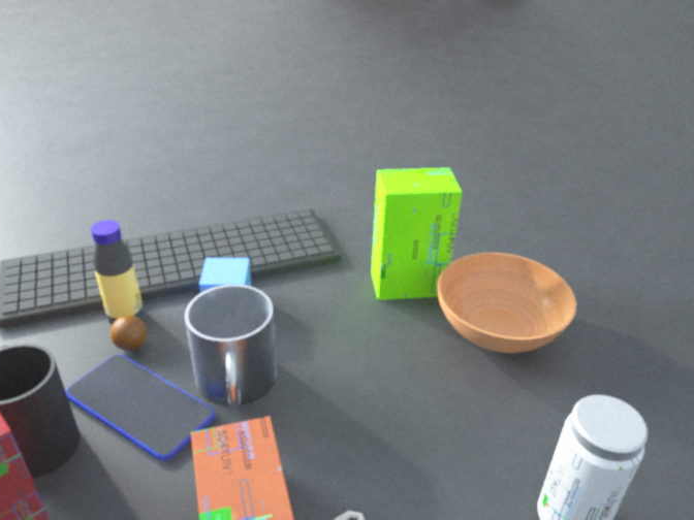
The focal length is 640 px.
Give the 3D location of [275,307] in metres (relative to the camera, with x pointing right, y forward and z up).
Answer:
(-0.091, 0.812, -0.061)

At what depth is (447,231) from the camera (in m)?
0.777

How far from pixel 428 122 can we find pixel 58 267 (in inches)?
29.95

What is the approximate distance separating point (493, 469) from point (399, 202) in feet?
1.019

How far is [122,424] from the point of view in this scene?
64.8cm

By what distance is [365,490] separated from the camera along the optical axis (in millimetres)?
601

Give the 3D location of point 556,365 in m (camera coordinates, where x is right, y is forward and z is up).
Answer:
(0.245, 0.740, -0.124)

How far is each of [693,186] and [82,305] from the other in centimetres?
100.1

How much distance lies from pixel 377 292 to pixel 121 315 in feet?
1.035

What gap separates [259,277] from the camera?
859 millimetres

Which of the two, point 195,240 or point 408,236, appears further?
point 195,240

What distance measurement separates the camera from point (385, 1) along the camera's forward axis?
6.725ft

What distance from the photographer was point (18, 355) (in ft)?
1.992

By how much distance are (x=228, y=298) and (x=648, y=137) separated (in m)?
0.965

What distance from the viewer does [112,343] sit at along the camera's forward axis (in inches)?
29.70

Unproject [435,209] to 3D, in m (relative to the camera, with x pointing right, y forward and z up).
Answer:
(0.105, 0.756, 0.060)

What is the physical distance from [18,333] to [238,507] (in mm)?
414

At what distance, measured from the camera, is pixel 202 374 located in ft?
2.177

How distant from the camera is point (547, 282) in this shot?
796 millimetres
